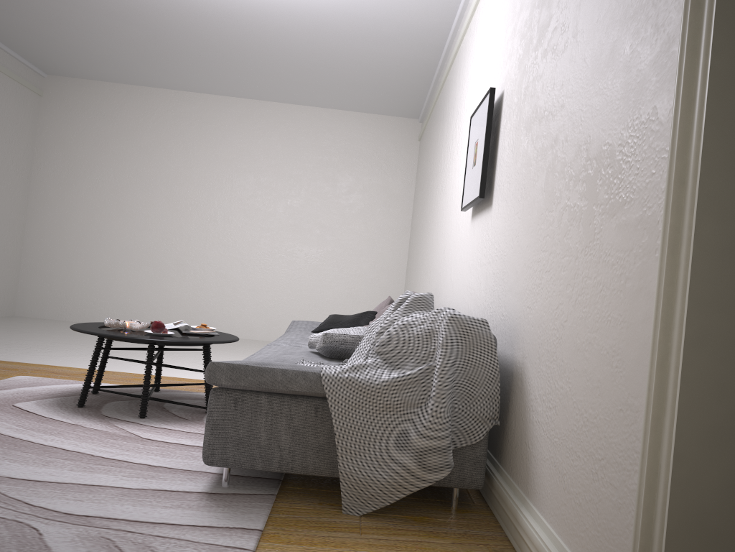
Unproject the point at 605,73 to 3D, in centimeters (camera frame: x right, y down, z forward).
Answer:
(61, -58, 182)

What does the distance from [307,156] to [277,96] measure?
857mm

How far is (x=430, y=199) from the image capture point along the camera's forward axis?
6.43 meters

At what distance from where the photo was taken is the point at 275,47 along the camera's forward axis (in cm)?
656

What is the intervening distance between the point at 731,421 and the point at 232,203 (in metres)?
7.94

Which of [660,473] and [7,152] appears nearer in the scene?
[660,473]

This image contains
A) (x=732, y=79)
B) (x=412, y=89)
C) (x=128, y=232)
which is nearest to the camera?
(x=732, y=79)

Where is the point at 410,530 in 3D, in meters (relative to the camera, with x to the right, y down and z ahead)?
(0.06, 0.88, 2.21)

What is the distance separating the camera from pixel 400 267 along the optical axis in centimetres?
865

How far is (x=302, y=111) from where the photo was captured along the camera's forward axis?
28.3 ft

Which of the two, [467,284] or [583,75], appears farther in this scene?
[467,284]

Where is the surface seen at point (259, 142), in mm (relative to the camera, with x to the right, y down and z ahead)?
(-1800, -1805, 8574)

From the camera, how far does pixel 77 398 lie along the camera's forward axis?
3.70 m

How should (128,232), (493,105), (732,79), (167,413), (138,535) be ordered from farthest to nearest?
(128,232) → (167,413) → (493,105) → (138,535) → (732,79)

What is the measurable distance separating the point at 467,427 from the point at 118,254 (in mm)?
7260

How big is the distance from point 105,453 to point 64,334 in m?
4.81

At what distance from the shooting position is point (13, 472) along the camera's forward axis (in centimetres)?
234

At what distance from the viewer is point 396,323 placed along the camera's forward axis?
2.53 meters

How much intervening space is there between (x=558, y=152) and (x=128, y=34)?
5.94m

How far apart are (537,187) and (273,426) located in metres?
1.34

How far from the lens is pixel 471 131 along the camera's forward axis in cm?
375

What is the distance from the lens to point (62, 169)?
332 inches

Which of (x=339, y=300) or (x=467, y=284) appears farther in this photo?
(x=339, y=300)
